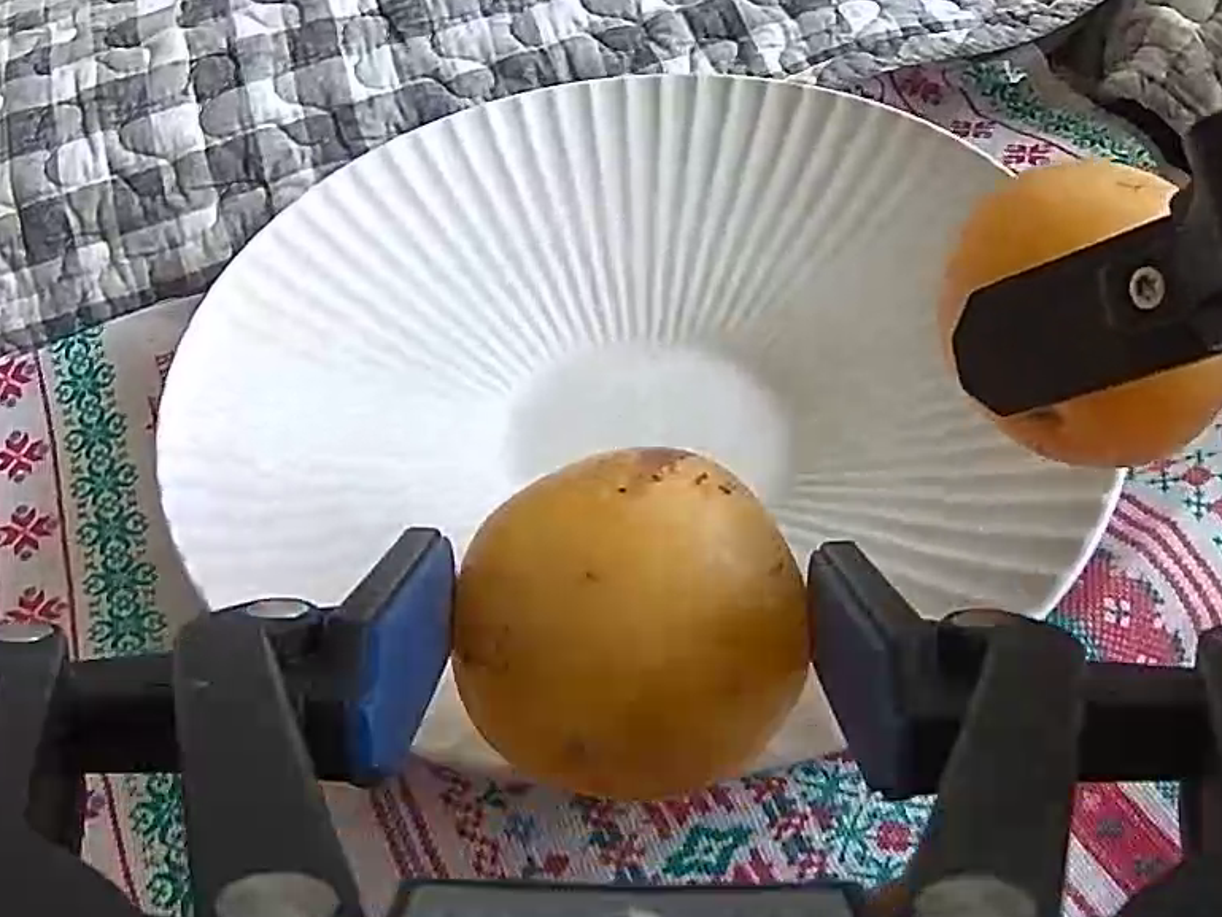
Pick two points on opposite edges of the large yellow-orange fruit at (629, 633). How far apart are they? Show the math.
Real span ~ 4.5 cm
Edges: (613, 452), (644, 799)
Span in the image = sqrt((644 - 613)**2 + (799 - 452)**2) = 348 px
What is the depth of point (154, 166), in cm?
33.0
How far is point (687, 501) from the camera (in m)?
0.147
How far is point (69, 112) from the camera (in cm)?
33.2
